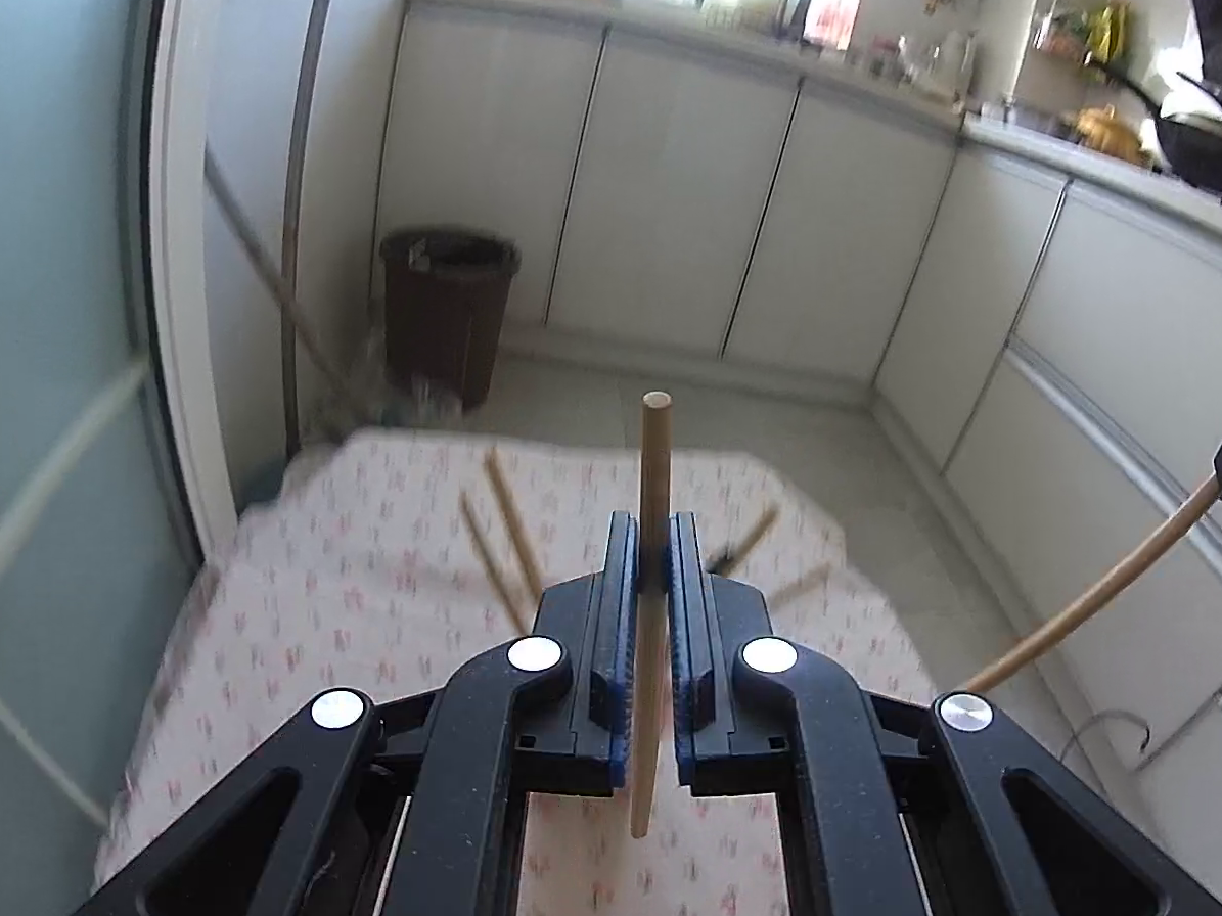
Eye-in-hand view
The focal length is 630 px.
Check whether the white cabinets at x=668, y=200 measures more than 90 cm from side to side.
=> Nope.
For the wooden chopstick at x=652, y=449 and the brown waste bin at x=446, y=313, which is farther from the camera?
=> brown waste bin
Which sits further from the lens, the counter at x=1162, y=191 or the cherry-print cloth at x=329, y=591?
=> counter
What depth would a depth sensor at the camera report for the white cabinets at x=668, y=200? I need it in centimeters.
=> 124.9
